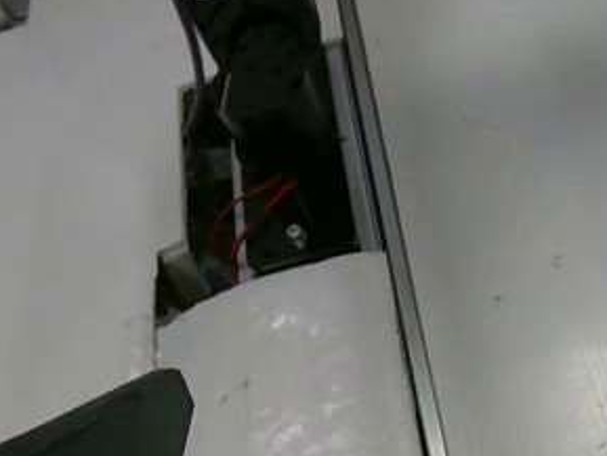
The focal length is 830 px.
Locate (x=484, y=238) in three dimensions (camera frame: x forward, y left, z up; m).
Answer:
(0.481, -0.107, -0.006)

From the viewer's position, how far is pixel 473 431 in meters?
0.41

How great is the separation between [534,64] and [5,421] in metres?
0.41

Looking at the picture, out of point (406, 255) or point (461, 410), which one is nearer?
point (461, 410)

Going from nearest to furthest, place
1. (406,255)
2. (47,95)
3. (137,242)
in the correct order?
(406,255) → (137,242) → (47,95)

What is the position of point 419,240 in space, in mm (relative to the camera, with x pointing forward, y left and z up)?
(497, -70, -8)

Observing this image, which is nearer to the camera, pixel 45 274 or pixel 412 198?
pixel 412 198

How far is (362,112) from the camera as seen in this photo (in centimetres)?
58.2

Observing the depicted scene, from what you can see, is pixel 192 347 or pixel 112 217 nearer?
pixel 192 347

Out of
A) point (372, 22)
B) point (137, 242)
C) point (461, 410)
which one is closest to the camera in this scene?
point (461, 410)

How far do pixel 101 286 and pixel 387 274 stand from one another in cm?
19.4

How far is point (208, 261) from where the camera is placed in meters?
0.54

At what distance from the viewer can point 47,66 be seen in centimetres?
73.9

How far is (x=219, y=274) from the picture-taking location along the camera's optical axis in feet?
1.74

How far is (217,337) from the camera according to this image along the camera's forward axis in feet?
1.63

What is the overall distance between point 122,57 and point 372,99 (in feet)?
0.77

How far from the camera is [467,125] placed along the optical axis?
0.54m

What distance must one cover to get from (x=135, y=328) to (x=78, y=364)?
1.56 inches

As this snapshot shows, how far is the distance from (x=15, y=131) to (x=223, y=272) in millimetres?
262

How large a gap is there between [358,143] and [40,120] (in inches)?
10.83

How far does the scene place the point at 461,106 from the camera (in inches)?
21.90

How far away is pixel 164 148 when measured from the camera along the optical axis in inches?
24.62

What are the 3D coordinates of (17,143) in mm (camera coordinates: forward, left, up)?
(686, 215, 63)
